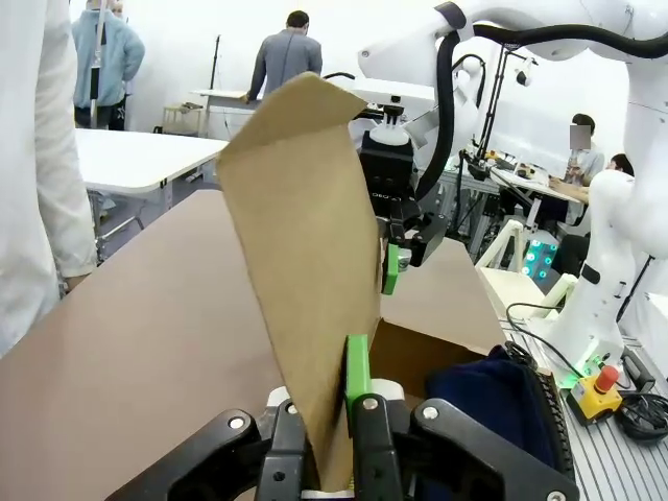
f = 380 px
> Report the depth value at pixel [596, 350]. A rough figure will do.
61 cm.
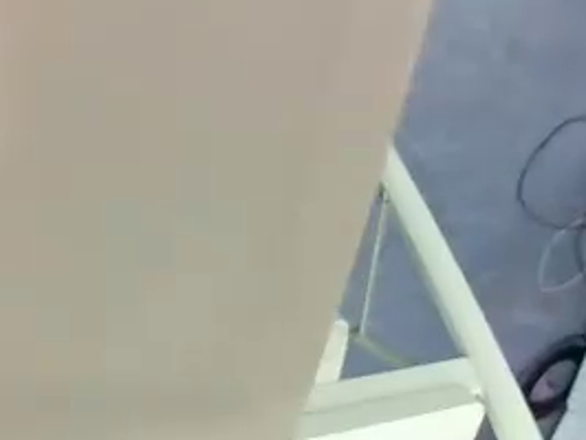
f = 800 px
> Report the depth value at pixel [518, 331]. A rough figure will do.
181 cm.
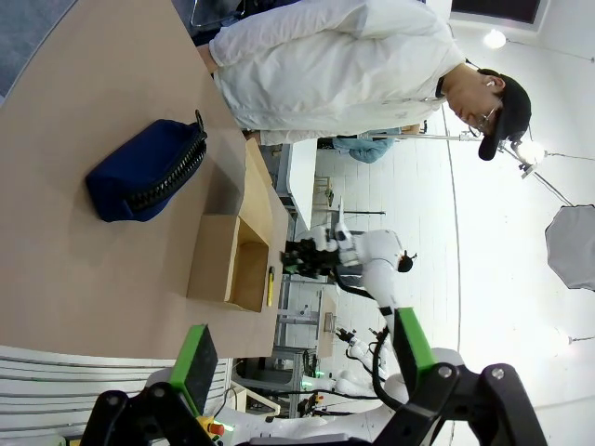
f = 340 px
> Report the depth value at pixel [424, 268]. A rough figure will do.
435 cm.
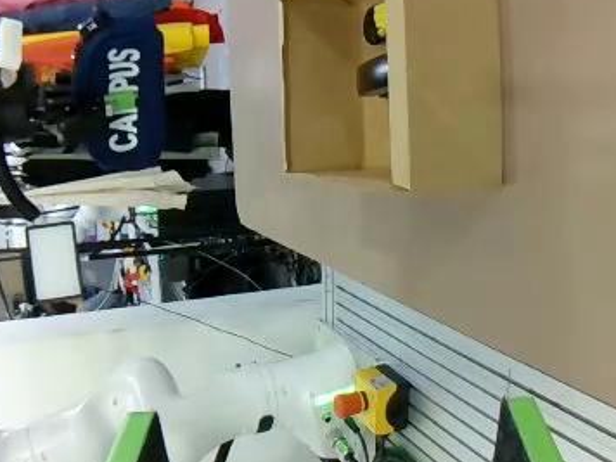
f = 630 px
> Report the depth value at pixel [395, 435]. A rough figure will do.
92 cm.
